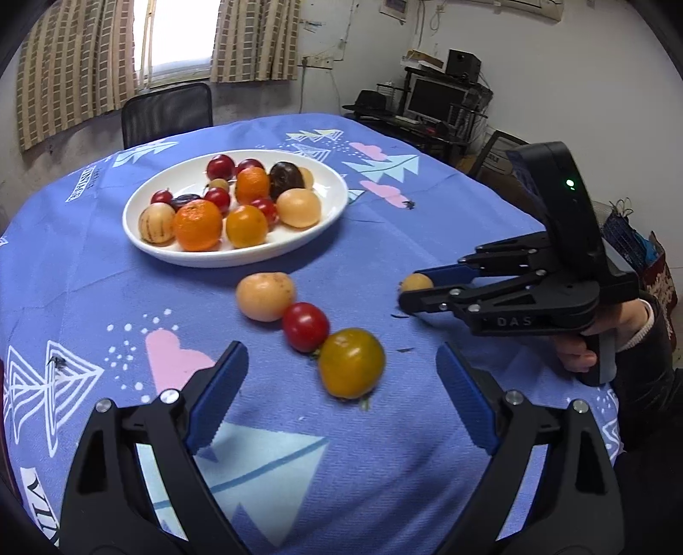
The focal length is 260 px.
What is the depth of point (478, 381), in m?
0.079
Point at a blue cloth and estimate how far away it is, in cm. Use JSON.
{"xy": [304, 471], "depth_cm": 10.6}
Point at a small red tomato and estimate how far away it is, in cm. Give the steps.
Location: (304, 322)
Opposite edges: (288, 342), (320, 310)
Size in pixels = √((320 - 288)² + (342 - 310)²) = 45 px
Physical size ≈ 2.9 cm
Distance = focal length · physical size / size in pixels = 260 · 2.9 / 45 = 16.8 cm
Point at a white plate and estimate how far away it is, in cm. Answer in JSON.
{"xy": [186, 178], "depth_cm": 29.7}
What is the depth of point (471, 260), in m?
0.199
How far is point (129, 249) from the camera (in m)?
0.204
